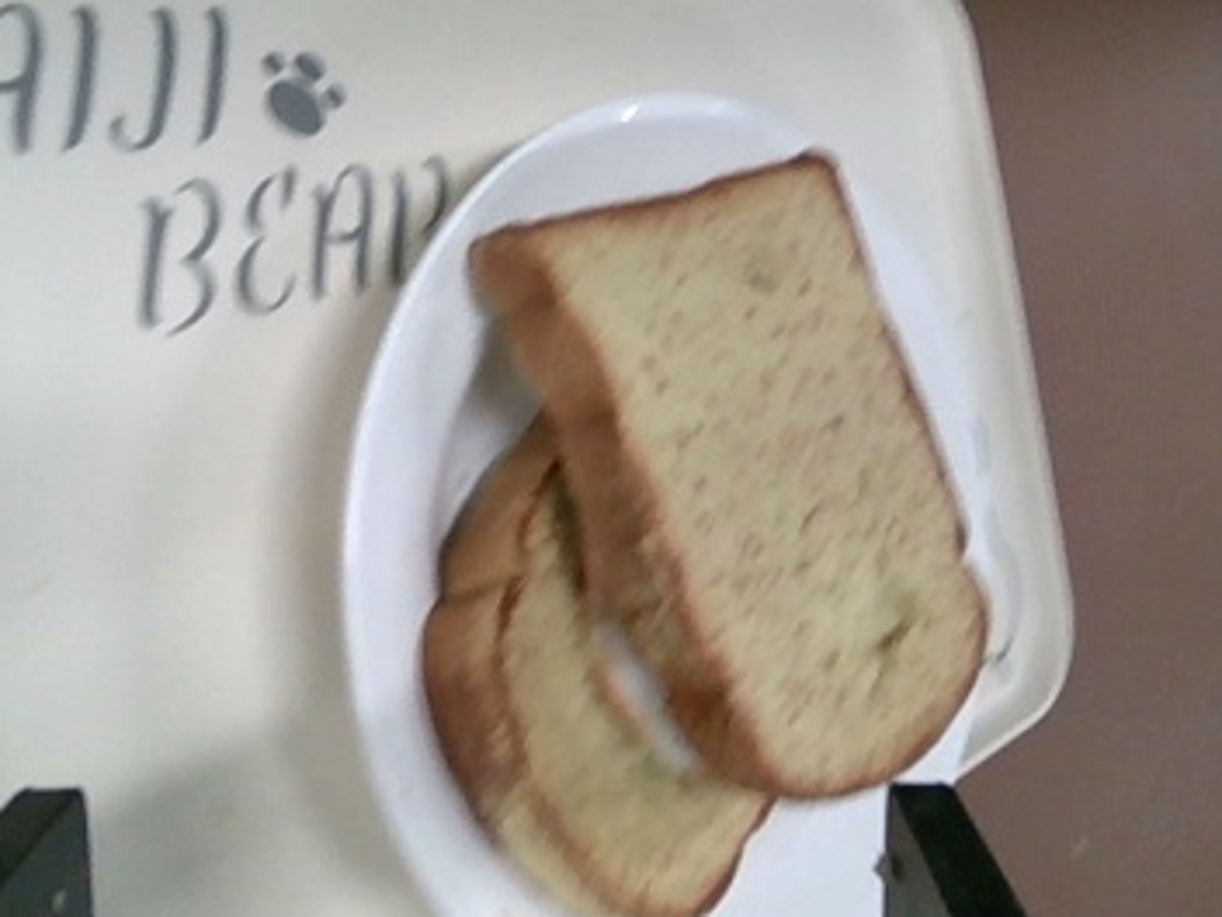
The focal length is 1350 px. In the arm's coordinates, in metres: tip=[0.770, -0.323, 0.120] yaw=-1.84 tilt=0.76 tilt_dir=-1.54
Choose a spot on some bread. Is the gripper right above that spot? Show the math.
Bread: at (699, 338)
Spot straight below the gripper: (91, 692)
Error right in the picture ≈ 0.114 m
Error up in the picture ≈ 0.069 m
Picture right, in the arm's axes = (cos(yaw), sin(yaw)) = (cos(-1.84), sin(-1.84)) = (-0.266, -0.964)
Picture up, in the arm's axes = (-sin(yaw), cos(yaw)) = (0.964, -0.266)
Move = error right × picture right + error up × picture up = 0.114 × (-0.266, -0.964) + 0.069 × (0.964, -0.266) = (0.036, -0.128) m
Goal = tip + move = (0.770, -0.323) + (0.036, -0.128) = (0.806, -0.451) m
Length of the move = √(0.036² + (-0.128)²) = 0.133 m
Lined up (within 0.02 m)? 0.133 ≥ 0.02, so no
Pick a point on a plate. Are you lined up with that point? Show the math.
Plate: at (446, 401)
Spot straight below the gripper: (91, 692)
Error right in the picture ≈ 0.070 m
Error up in the picture ≈ 0.056 m
Picture right, in the arm's axes = (cos(yaw), sin(yaw)) = (cos(-1.84), sin(-1.84)) = (-0.266, -0.964)
Picture up, in the arm's axes = (-sin(yaw), cos(yaw)) = (0.964, -0.266)
Move = error right × picture right + error up × picture up = 0.070 × (-0.266, -0.964) + 0.056 × (0.964, -0.266) = (0.035, -0.082) m
Goal = tip + move = (0.770, -0.323) + (0.035, -0.082) = (0.805, -0.405) m
Length of the move = √(0.035² + (-0.082)²) = 0.089 m
Lined up (within 0.02 m)? 0.089 ≥ 0.02, so no
